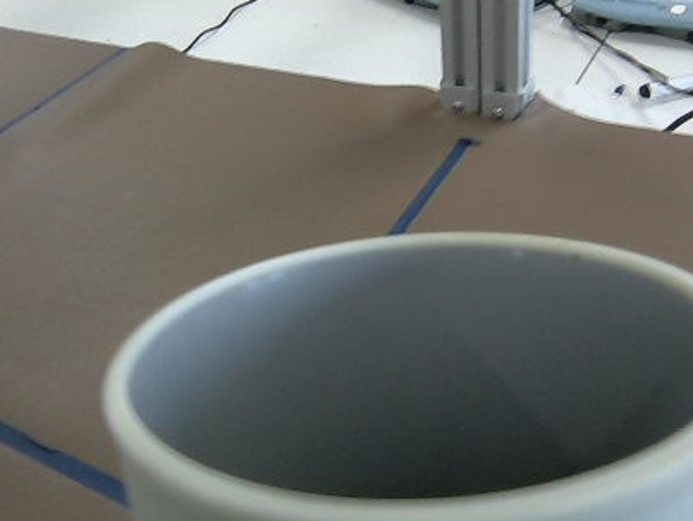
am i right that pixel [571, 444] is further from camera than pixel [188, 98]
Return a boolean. false
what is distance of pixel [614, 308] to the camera 5.0 inches
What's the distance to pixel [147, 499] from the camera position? 3.9 inches
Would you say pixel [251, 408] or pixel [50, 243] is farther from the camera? pixel [50, 243]
